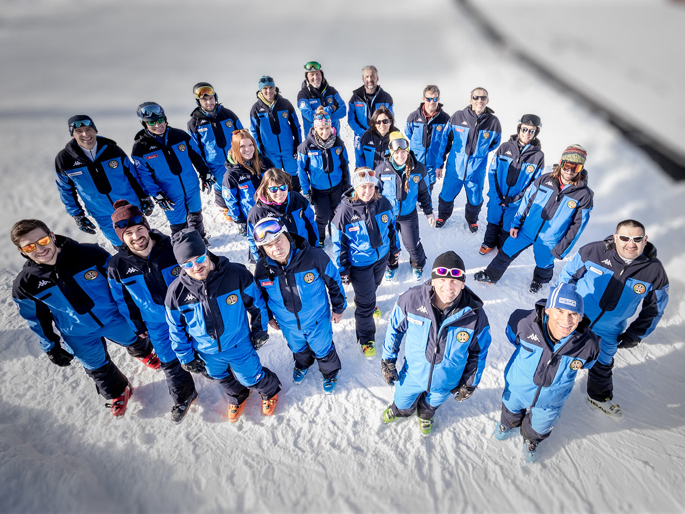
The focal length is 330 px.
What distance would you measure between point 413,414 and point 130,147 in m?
10.9

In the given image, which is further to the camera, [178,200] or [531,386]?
[178,200]

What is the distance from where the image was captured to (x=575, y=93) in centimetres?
331

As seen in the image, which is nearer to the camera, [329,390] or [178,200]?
[329,390]

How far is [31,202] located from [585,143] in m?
12.8

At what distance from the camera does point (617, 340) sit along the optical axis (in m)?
3.56

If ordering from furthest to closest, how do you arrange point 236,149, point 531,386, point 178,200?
point 178,200
point 236,149
point 531,386

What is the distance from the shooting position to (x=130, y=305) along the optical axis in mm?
3455

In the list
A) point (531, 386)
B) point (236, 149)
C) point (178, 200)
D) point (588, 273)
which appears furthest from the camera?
point (178, 200)

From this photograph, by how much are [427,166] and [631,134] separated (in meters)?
4.67

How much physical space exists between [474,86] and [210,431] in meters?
12.7

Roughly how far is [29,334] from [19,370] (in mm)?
595

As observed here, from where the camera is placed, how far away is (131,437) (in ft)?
11.8

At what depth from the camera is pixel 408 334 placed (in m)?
3.00

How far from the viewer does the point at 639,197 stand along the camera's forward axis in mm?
6312

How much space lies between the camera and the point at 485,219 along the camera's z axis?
6.49 metres

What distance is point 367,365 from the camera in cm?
424

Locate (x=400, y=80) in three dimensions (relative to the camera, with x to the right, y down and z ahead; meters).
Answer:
(2.27, -6.93, 12.92)

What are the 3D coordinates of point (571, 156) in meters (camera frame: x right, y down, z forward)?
(2.79, -1.22, 4.03)

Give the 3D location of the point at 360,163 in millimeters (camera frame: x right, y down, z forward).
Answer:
(345, -1762, 6211)

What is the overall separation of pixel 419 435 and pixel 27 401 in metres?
4.62

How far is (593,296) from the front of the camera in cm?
348
